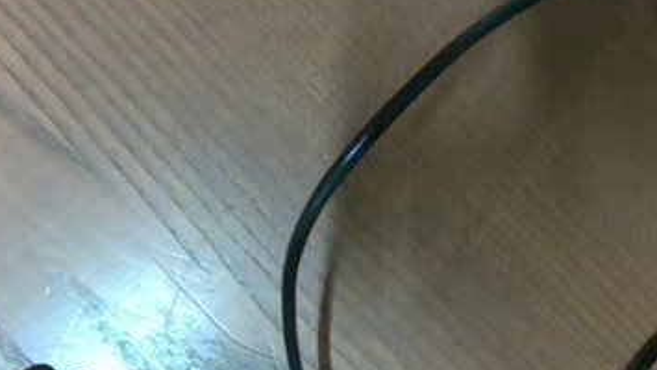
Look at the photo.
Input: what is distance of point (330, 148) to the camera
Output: Roughly 9.1 inches.
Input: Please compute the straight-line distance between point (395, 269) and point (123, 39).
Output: About 5.3 inches.
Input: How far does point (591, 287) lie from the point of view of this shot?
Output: Roughly 9.0 inches from the viewpoint.
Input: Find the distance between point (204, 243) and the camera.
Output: Looks like 9.1 inches.
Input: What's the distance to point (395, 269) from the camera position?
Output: Its depth is about 9.0 inches.
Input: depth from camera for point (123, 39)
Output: It's roughly 9.1 inches from the lens.
